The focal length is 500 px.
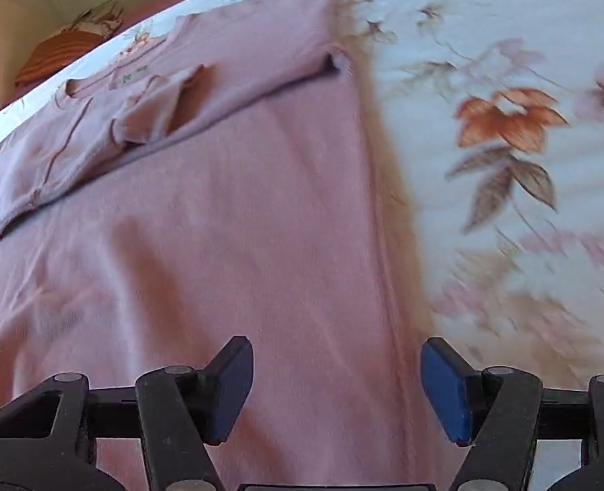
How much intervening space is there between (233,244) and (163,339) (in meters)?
0.061

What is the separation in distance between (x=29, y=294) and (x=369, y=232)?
0.241m

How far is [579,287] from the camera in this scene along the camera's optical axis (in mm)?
167

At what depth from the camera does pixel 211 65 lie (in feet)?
1.354

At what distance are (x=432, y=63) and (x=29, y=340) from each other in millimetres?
305

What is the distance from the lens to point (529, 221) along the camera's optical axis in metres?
0.194

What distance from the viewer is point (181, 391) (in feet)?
0.313

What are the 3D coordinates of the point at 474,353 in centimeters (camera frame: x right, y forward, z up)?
(6.2, 17.1, -4.0)

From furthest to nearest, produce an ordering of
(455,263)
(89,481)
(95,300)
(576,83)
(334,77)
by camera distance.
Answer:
(334,77) → (95,300) → (576,83) → (455,263) → (89,481)

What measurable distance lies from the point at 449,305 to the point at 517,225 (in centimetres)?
4.7

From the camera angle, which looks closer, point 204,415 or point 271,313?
point 204,415

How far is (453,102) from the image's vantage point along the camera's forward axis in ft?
0.848

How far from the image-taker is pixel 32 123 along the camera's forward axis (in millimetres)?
562

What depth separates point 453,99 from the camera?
259mm

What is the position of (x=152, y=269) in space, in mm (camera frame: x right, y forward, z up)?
(-84, 271, -14)

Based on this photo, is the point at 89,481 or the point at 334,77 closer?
the point at 89,481

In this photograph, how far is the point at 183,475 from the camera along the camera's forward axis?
6.4cm

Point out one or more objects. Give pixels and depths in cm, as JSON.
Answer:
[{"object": "folded sleeves", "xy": [138, 121], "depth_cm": 36.8}, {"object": "sweater", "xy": [205, 268], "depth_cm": 25.6}]
